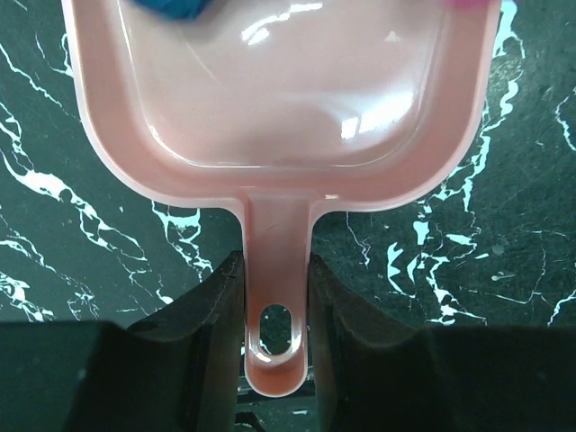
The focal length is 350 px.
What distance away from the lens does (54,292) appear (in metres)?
0.233

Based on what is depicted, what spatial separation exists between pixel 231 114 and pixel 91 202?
0.100 meters

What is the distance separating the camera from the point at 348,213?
17.8 centimetres

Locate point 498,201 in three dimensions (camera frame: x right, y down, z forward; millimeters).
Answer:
(103, -8, 165)

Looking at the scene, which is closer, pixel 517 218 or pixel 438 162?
pixel 438 162

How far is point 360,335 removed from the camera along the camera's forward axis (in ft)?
0.217

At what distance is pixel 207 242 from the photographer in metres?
0.197

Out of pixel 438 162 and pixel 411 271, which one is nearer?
pixel 438 162

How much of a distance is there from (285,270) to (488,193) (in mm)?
104

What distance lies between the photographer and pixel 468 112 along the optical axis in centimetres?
12.1

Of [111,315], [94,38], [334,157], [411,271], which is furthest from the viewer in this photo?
[111,315]

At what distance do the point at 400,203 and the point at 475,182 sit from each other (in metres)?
0.058

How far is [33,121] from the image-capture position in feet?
0.565

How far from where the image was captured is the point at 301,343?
143mm

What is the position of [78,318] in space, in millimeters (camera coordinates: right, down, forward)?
(-141, 69, 243)

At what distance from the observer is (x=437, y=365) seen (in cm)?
3.3

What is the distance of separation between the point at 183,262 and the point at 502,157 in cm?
17.2
